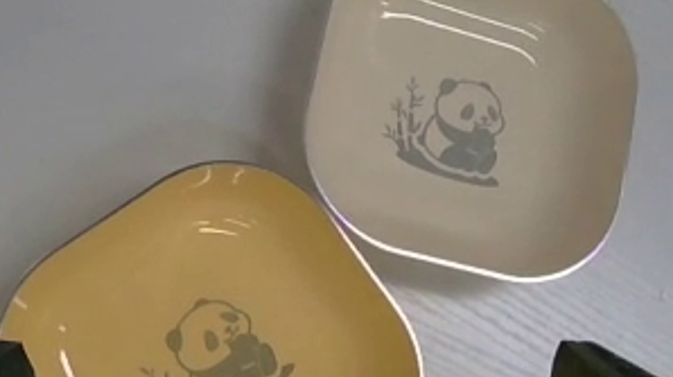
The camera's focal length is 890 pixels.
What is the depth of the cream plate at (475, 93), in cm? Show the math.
True span ≈ 14.7 cm
Opposite edges: (320, 69), (630, 142)
Apparent span = √((630 − 320)² + (142 − 69)²) = 318 px
Depth = focal length × true span / apparent span = 890 × 14.7 / 318 = 41.1 cm
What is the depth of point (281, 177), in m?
0.353
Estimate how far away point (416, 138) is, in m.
0.393
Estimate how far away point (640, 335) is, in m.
0.406
